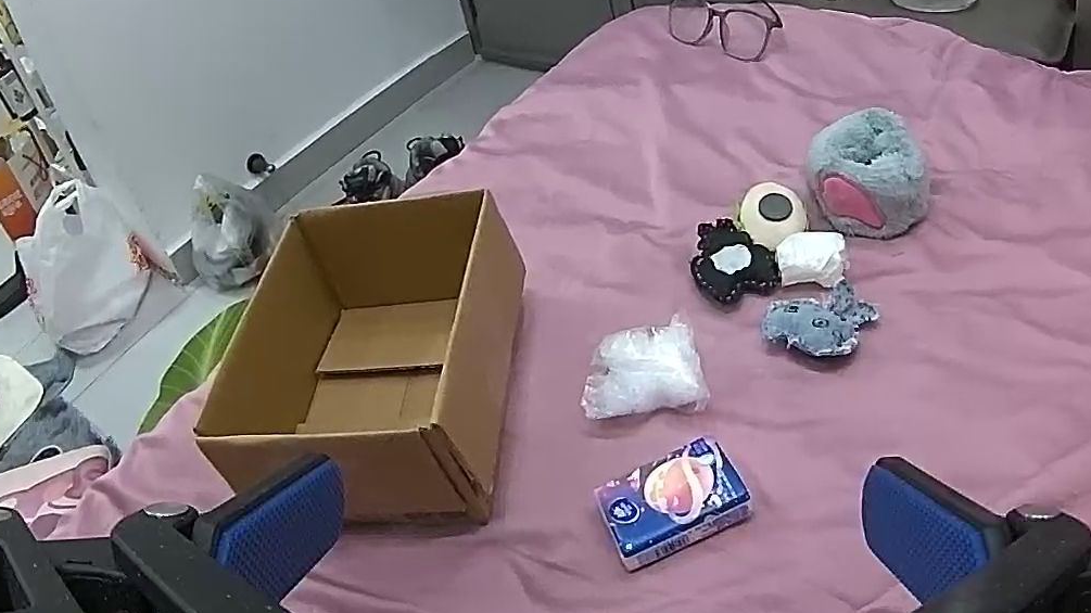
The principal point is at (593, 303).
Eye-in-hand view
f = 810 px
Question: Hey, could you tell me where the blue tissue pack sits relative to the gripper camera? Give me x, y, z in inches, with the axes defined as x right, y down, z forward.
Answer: (1.7, 4.7, 16.0)

